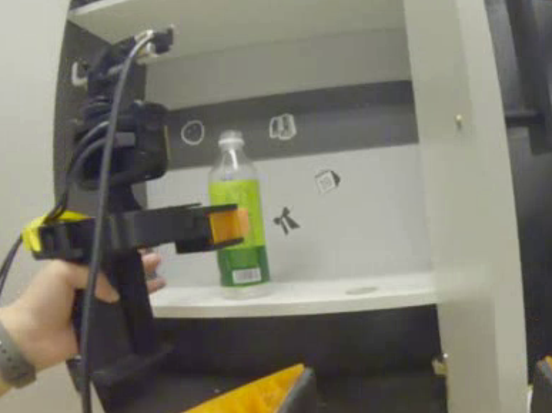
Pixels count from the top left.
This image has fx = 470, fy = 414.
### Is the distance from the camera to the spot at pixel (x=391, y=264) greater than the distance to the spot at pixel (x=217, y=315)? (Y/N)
Y

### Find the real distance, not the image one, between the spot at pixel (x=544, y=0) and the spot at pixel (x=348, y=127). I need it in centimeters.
65 cm

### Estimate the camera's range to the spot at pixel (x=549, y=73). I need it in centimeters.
84 cm

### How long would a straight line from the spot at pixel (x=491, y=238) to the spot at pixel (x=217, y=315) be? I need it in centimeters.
40 cm

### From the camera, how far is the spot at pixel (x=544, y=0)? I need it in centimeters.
86 cm

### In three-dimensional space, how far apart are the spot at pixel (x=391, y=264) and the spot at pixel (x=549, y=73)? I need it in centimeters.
61 cm

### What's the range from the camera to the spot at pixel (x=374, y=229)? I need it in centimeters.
76 cm

